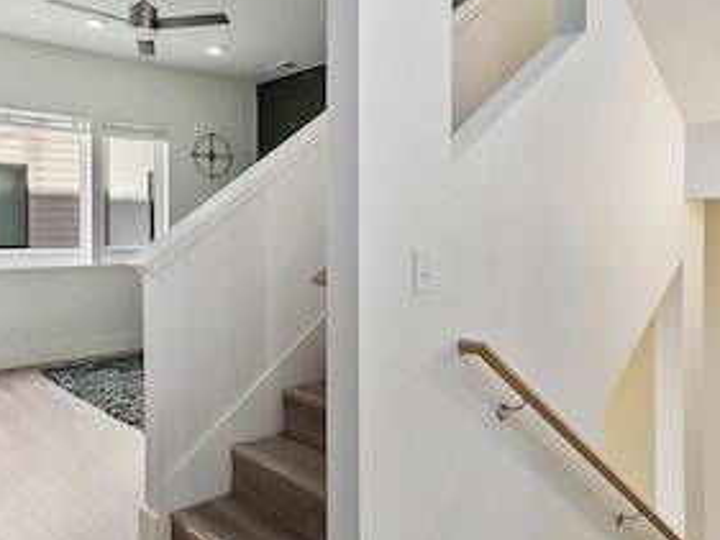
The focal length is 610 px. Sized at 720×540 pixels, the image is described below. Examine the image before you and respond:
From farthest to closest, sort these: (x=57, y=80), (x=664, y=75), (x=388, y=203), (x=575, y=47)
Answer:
(x=57, y=80), (x=664, y=75), (x=575, y=47), (x=388, y=203)

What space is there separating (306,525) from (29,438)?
2.20 metres

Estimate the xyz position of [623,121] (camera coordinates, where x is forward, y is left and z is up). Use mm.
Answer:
(2582, -1070, 622)

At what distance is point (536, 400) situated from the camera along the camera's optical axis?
1.82 metres

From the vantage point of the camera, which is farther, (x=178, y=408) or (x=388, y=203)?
(x=178, y=408)

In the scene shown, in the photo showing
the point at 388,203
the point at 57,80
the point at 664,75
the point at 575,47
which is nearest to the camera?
the point at 388,203

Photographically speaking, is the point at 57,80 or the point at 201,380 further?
the point at 57,80

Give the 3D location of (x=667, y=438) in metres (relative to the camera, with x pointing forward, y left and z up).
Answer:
(3.16, -1.48, -0.81)

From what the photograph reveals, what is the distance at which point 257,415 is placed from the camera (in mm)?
2549

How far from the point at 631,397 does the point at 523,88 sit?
8.20ft

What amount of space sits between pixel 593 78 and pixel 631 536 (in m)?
1.79

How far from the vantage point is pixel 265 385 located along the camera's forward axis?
8.42ft

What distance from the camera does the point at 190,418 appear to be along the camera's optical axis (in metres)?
2.34

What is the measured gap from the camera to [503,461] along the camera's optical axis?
75.3 inches

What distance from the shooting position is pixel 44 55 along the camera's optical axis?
4.94m

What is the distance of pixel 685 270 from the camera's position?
317 centimetres

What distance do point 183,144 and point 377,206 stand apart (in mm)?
4956

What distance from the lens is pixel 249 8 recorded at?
4.34 metres

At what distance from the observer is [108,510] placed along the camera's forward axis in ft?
8.80

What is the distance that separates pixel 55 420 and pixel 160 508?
1900 mm

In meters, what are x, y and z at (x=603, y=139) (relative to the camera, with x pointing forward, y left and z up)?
(2.45, -0.94, 0.52)

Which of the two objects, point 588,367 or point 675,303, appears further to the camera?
point 675,303

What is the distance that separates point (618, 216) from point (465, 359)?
124 cm
